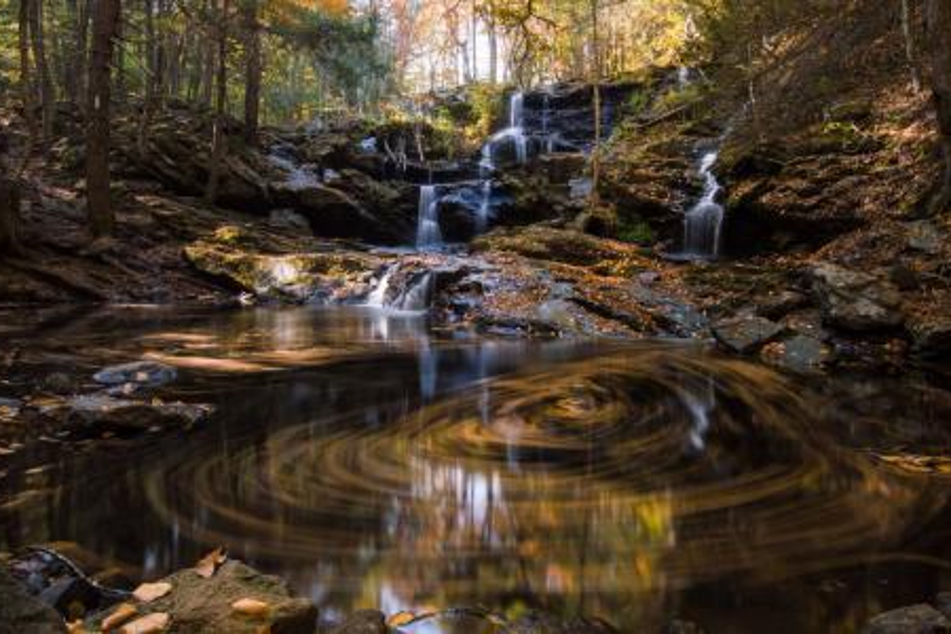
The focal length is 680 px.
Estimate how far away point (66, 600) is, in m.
2.654
